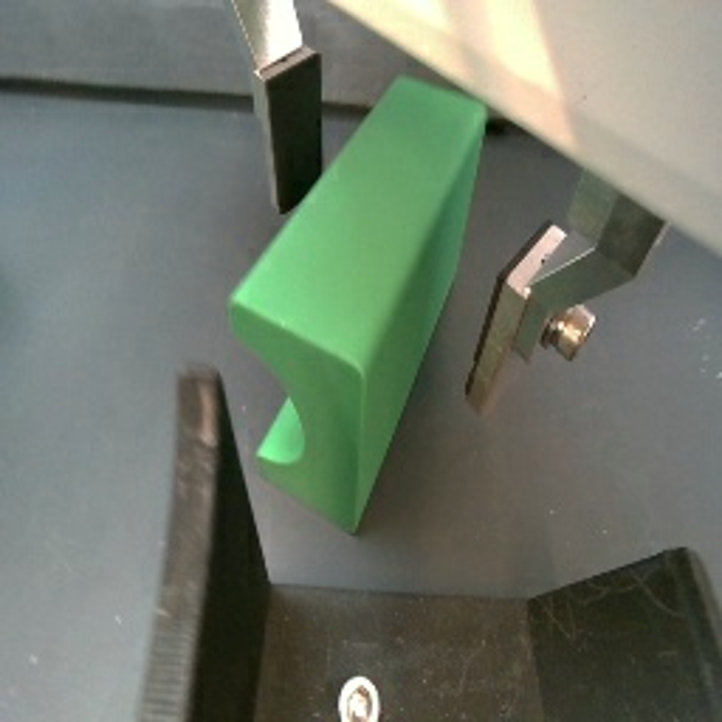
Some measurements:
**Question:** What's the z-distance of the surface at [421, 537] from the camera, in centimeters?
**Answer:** around 13.6 cm

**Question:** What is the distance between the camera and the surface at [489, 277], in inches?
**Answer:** around 7.7 in

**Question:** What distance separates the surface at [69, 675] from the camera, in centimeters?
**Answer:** around 11.4 cm

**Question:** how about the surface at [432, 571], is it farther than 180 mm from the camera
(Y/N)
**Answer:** N

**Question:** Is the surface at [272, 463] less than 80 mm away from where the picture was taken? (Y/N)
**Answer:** N

